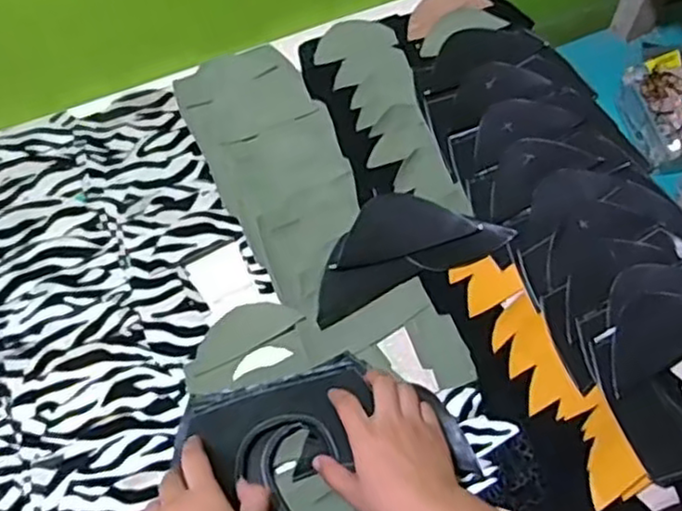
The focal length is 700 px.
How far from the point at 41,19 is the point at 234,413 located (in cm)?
40.5

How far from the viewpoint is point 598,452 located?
0.576 meters

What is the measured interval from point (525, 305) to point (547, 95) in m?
0.241

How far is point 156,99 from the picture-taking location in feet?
2.490

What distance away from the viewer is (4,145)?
74.2 centimetres

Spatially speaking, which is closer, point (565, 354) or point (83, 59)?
point (565, 354)

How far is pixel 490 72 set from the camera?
2.489ft

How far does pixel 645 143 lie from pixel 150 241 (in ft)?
2.018

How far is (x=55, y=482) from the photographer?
58.2cm

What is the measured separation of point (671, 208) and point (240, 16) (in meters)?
0.487

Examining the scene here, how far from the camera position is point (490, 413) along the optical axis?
60.4 cm

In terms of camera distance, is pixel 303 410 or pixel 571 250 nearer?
pixel 303 410

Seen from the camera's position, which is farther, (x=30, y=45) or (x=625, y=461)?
(x=30, y=45)

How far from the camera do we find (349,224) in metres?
0.670

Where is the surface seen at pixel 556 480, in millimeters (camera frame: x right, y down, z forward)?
(182, 189, 574)

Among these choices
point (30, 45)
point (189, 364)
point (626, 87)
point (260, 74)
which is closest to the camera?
point (189, 364)

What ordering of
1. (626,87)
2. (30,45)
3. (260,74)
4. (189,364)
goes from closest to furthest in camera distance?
(189,364) → (30,45) → (260,74) → (626,87)

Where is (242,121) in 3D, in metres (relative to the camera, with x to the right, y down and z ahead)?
(-0.099, -0.139, 0.738)

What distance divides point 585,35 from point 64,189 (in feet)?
2.437

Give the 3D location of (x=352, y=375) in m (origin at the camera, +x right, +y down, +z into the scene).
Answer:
(0.011, 0.103, 0.605)

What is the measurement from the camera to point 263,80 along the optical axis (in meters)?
0.767

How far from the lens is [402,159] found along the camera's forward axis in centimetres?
71.1

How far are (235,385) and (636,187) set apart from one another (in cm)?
43.0
